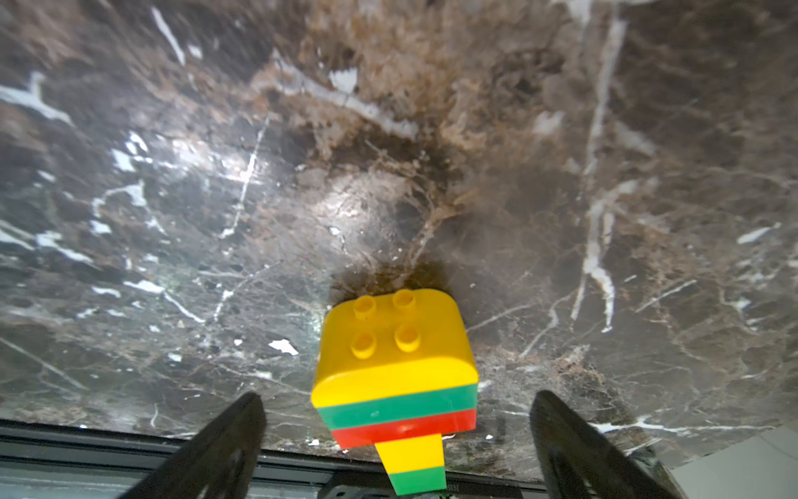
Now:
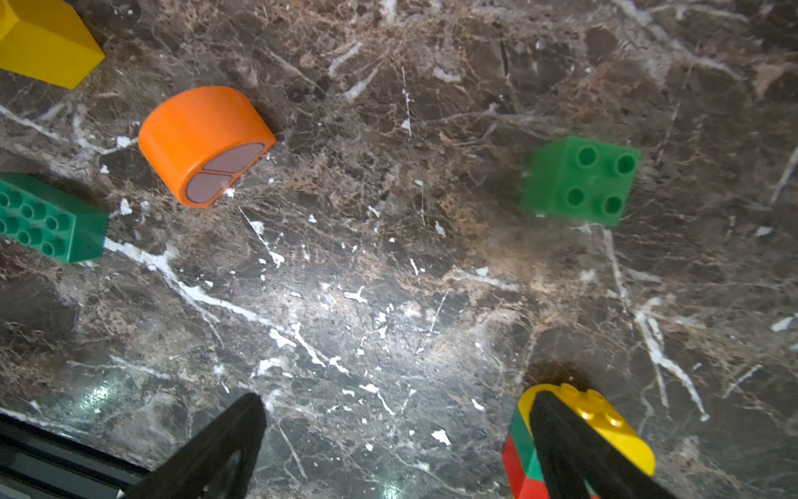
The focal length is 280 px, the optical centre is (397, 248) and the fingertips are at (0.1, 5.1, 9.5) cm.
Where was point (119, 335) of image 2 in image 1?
out of view
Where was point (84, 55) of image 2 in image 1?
out of view
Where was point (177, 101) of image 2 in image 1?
out of view
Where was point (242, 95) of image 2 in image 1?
out of view
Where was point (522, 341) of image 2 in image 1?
[410, 231]
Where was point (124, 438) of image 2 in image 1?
out of view
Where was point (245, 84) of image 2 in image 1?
out of view
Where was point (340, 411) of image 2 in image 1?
[103, 316]
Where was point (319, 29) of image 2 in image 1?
out of view
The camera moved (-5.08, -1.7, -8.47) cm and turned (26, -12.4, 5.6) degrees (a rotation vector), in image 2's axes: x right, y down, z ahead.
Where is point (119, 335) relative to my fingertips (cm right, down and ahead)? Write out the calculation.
Match in image 1: out of view, so can't triangulate
Estimated depth ≈ 20.3 cm
Right of the camera ≈ -20.3 cm
Down from the camera ≈ 5.9 cm
Offset = (right, down, depth) - fingertips = (-20.3, 5.9, 20.3) - (0.1, 5.1, 9.5) = (-20.4, 0.8, 10.8) cm
If I closed now, would that point be between the fingertips? no
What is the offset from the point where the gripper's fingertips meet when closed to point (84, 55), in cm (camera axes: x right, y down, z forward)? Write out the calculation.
Match in image 1: out of view, so can't triangulate
Estimated depth ≈ 16.2 cm
Right of the camera ≈ -18.2 cm
Down from the camera ≈ -10.4 cm
Offset = (right, down, depth) - fingertips = (-18.2, -10.4, 16.2) - (0.1, 5.1, 9.5) = (-18.3, -15.5, 6.7) cm
If I closed now, would that point be between the fingertips? no
